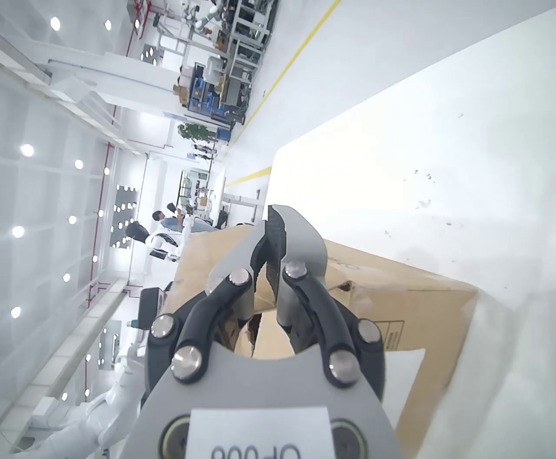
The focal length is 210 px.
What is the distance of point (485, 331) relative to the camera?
169mm

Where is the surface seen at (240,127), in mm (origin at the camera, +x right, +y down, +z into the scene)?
(-733, -2253, 4958)

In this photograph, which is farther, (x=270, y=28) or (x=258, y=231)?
(x=270, y=28)

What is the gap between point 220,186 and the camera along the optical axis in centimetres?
214.7

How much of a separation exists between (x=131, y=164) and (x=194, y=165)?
1.947m

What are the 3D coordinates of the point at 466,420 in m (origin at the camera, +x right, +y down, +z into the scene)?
(0.183, 0.186, 0.164)

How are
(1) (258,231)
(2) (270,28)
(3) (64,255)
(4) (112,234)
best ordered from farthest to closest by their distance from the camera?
1. (4) (112,234)
2. (3) (64,255)
3. (2) (270,28)
4. (1) (258,231)

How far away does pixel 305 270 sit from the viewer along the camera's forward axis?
3.30 inches

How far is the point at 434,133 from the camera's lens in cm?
24.3

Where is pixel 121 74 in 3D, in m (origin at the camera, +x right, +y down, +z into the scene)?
(-3.244, -3.192, 4.267)

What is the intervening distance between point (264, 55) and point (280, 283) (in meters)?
5.157

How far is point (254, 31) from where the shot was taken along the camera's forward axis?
3.804 meters

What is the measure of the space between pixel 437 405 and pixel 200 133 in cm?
634.1

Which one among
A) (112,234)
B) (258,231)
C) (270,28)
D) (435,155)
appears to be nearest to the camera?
(258,231)

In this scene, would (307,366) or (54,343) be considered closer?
(307,366)

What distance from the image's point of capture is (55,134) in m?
4.064

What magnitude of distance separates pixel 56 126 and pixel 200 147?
3.132 m

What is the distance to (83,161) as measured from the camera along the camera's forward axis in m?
5.077

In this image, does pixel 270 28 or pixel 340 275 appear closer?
pixel 340 275

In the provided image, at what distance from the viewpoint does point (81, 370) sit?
4952 millimetres

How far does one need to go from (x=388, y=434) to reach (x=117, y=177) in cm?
780.7

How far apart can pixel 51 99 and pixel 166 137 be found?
9.029 ft

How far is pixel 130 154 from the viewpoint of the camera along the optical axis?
6261mm
